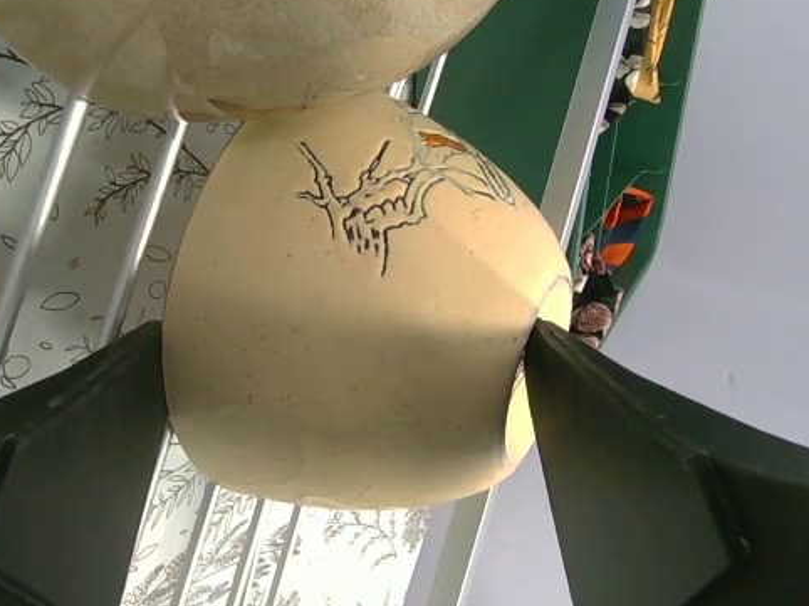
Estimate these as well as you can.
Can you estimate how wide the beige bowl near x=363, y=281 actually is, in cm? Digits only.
6.8
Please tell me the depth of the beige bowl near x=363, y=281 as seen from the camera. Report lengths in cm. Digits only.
12.0
